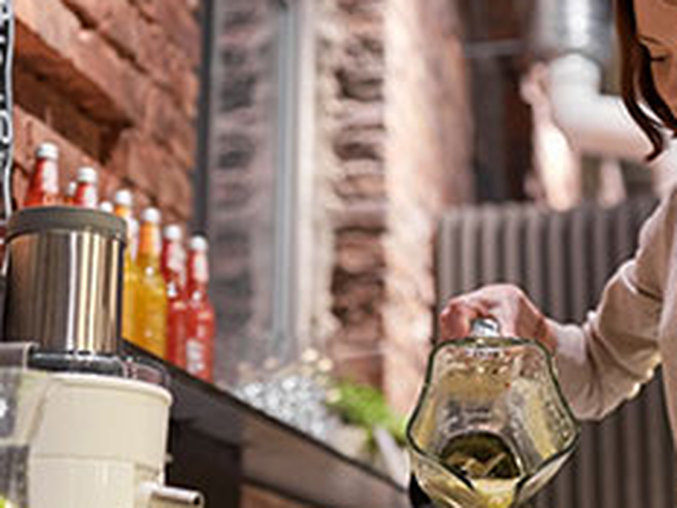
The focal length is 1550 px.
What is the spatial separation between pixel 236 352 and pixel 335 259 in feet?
3.47

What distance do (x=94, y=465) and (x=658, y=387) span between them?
162 inches

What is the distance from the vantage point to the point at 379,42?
4.71 meters

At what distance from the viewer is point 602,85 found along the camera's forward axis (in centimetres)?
663

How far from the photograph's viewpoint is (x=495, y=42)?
23.1 ft

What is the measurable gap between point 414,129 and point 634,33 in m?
3.30

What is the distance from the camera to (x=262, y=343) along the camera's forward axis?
11.7 feet

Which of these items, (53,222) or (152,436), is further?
(53,222)

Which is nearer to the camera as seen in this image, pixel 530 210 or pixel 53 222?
pixel 53 222

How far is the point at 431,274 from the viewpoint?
17.5 ft

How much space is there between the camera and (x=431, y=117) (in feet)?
17.8

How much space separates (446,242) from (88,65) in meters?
2.92

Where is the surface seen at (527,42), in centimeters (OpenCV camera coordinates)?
(69, -77, 562)

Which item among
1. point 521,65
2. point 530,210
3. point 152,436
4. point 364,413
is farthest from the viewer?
point 521,65

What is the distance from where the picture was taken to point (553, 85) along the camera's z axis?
17.9 feet

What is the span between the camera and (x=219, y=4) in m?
4.07

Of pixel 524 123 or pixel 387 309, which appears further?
pixel 524 123

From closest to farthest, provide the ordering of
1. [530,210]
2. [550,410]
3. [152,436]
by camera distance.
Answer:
[152,436] → [550,410] → [530,210]

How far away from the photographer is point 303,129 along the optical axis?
4579 millimetres

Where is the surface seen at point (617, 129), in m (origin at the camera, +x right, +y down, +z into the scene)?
(0.96, -0.43, 5.28)

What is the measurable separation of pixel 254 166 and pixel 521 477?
2.86 metres

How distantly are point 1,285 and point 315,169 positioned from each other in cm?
293

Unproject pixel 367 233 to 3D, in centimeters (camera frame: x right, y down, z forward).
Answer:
(9, -6, 462)
